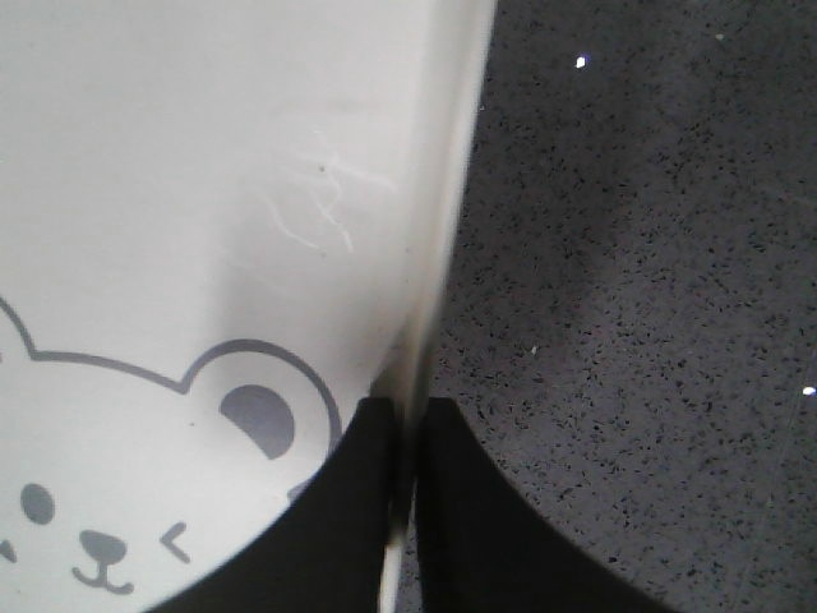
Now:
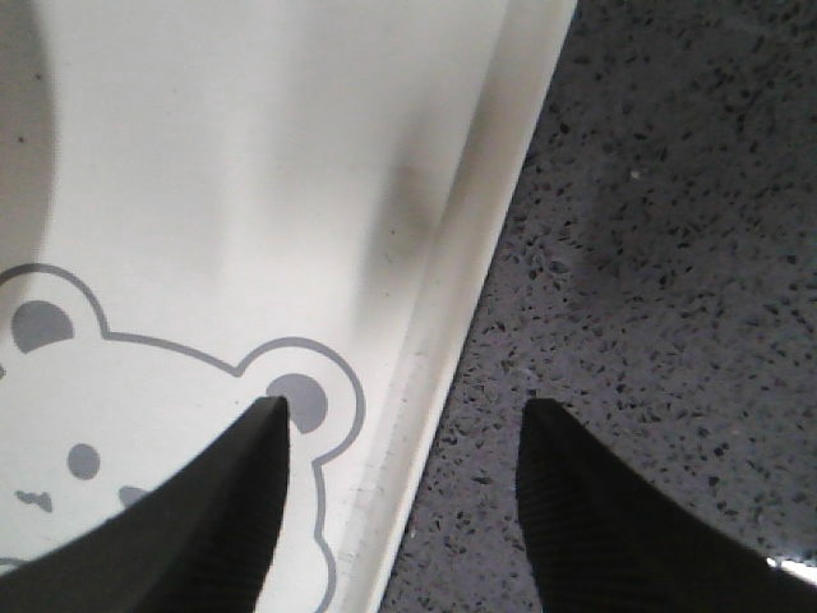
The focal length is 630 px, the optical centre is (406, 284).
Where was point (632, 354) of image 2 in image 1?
[626, 307]
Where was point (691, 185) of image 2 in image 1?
[652, 212]
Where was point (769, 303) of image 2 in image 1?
[701, 278]
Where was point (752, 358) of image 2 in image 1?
[696, 311]
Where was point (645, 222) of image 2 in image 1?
[628, 232]
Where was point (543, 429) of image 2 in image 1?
on the gripper
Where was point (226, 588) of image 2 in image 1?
on the gripper
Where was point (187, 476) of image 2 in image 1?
on the gripper
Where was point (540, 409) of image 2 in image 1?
on the gripper
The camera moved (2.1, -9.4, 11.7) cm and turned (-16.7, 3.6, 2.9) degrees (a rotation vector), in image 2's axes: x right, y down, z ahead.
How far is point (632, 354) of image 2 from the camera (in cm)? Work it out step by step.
Match in image 1: (626, 307)
Lens distortion: small
Without the rotation = (626, 307) rotated by (16.7, -3.6, -2.9) degrees = (585, 111)
Shift in y = 111 − 354 = -243 px
Pixels from centre = 111 − 284 = -173 px
Depth = (focal length × move down − pixels from centre × move ahead) / shift = (630 × (-9.4) − (-173) × 11.7) / (-243) = (-5922 − (-2024.1)) / (-243) = -3897.9 / (-243) = 16.0 cm
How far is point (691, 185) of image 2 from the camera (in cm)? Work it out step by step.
Match in image 1: (652, 212)
Lens distortion: small
Without the rotation = (652, 212) rotated by (16.7, -3.6, -2.9) degrees = (616, 5)
Shift in y = 5 − 185 = -180 px
Pixels from centre = 5 − 284 = -279 px
Depth = (focal length × move down − pixels from centre × move ahead) / shift = (630 × (-9.4) − (-279) × 11.7) / (-180) = (-5922 − (-3264.3)) / (-180) = -2657.7 / (-180) = 14.8 cm
